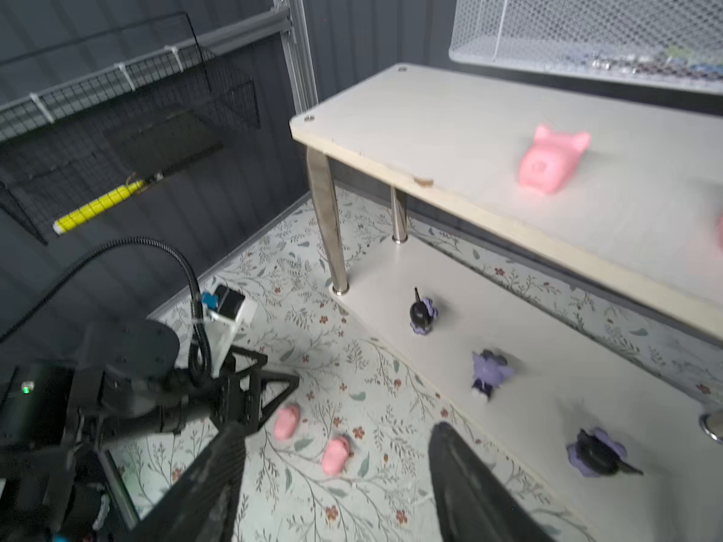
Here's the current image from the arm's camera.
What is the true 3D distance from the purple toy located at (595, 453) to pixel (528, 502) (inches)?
Roughly 4.7 inches
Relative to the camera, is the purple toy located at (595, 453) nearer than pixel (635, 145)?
No
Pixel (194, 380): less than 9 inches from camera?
No
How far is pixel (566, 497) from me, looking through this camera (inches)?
Roughly 13.6 inches
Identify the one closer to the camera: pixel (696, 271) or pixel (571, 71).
Pixel (696, 271)
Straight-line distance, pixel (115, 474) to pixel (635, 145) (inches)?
Roughly 27.8 inches
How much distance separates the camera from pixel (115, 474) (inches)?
Roughly 16.9 inches
